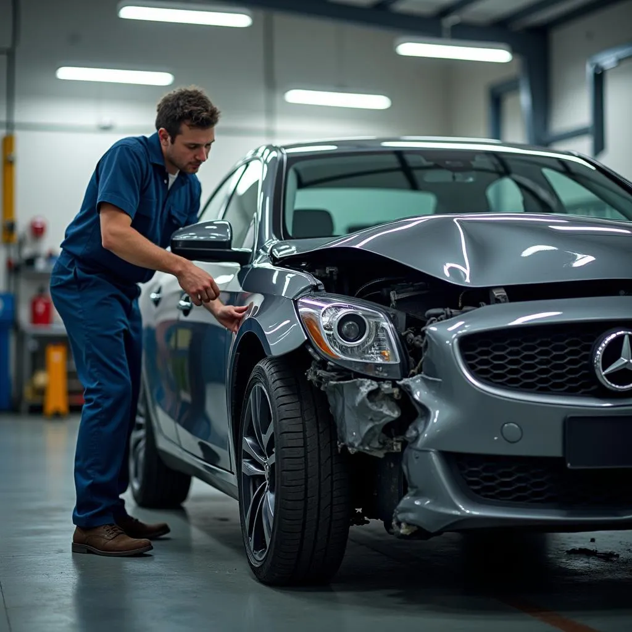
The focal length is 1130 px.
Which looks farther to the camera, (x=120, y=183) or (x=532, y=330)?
(x=120, y=183)

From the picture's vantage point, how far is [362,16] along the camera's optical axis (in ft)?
40.4

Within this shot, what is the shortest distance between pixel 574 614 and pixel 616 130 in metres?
10.0

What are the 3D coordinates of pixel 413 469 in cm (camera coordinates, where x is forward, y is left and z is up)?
(277, -24, -37)

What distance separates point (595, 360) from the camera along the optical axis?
2715 mm

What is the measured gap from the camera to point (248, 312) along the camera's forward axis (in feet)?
11.1

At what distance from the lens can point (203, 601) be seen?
3.08m

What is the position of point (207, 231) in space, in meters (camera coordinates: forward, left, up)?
(3.58, 0.34, 0.27)

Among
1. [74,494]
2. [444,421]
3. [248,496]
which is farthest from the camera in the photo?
[74,494]

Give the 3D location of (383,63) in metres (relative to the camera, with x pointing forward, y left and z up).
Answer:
(14.87, -0.89, 3.31)

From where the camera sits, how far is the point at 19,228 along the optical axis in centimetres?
1305

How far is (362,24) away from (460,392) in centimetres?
1026

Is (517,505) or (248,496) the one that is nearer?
(517,505)

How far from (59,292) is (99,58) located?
9.99 m

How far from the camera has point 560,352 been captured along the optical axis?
2758mm

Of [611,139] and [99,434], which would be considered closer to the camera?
[99,434]

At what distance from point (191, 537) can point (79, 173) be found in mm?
9632

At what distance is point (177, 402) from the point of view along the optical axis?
173 inches

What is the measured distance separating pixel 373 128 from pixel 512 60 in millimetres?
1971

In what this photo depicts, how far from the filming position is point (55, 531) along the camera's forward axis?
4402 mm

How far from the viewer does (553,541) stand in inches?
162

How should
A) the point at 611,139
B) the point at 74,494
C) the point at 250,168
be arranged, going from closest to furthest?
the point at 250,168 < the point at 74,494 < the point at 611,139

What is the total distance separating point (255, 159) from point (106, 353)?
945 millimetres
